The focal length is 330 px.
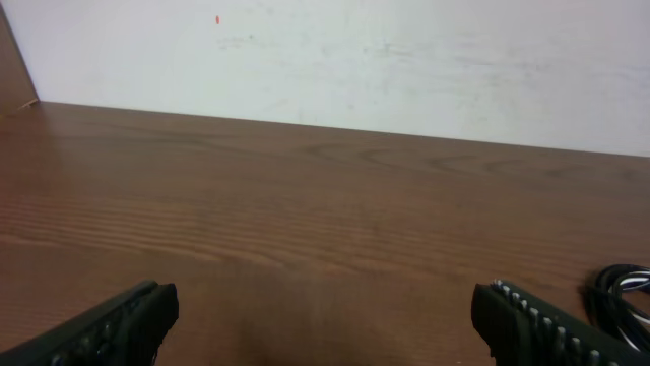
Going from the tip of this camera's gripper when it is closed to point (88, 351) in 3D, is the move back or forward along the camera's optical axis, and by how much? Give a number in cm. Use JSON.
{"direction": "back", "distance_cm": 3.5}

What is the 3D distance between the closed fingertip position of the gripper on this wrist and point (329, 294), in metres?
0.213

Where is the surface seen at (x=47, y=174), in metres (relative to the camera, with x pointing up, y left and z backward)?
(0.011, 0.358, -0.417)

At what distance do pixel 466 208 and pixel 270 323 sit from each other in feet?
0.958

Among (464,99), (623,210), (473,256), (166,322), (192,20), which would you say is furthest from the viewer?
(464,99)

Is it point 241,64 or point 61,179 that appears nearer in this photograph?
point 61,179

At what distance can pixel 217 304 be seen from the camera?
279 millimetres

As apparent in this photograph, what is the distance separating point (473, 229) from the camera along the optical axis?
39.5 cm

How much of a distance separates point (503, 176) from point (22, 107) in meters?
0.827

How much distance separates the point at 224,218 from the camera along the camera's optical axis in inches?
14.74

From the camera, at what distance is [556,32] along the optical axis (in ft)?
1.704

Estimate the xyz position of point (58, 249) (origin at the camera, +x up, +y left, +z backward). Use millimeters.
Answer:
(-64, 260, -315)

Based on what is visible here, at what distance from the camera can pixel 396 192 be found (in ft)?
1.476

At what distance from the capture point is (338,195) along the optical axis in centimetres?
43.1

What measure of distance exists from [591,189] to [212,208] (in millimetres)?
553

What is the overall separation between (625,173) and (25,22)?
3.412 ft

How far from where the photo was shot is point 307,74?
56.8 cm

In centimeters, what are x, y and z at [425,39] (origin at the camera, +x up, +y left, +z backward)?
(23.3, -15.8, -53.2)

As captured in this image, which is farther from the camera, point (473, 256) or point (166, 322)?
point (473, 256)

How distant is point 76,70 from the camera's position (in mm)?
581

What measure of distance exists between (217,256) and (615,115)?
0.704 meters

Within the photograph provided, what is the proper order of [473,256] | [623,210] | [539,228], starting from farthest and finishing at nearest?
[623,210] → [539,228] → [473,256]

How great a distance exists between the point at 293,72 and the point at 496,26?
1.100 ft

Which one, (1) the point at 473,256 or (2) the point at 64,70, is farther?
(2) the point at 64,70

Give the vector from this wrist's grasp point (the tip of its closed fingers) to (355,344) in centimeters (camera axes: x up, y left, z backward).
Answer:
(-9.4, -2.3, -16.5)

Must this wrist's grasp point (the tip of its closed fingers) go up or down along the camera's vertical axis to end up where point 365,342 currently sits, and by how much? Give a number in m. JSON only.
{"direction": "down", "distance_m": 0.093}

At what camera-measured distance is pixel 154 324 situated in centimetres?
8.2
